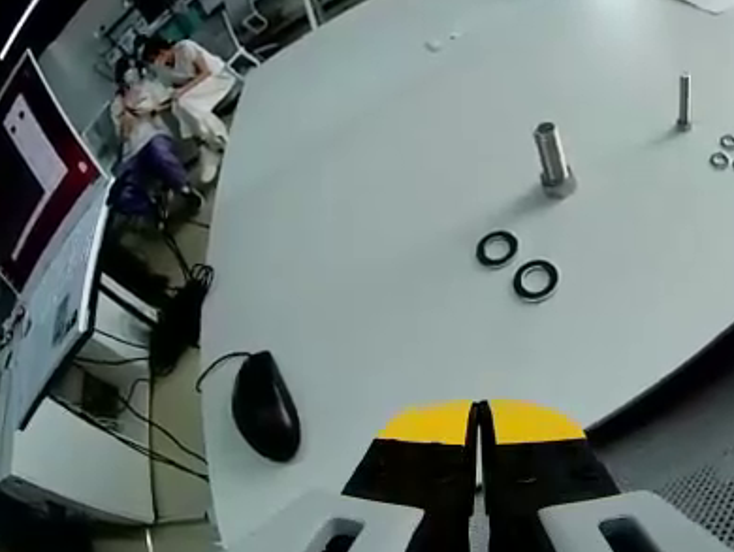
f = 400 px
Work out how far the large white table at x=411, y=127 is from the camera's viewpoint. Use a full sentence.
The large white table at x=411, y=127 has a depth from the camera of 18.8in.
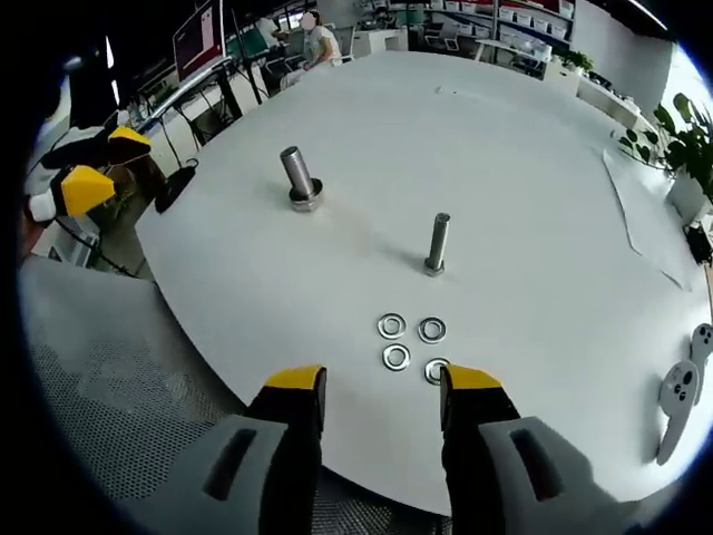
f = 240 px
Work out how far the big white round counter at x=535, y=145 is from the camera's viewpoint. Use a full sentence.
The big white round counter at x=535, y=145 has a depth from the camera of 10.6in.
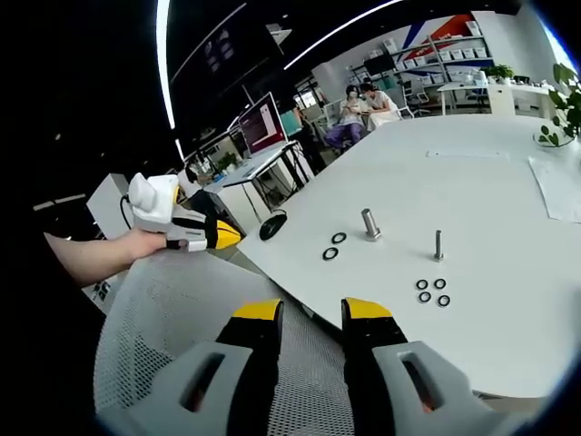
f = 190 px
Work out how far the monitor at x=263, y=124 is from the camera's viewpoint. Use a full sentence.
The monitor at x=263, y=124 has a depth from the camera of 32.1in.
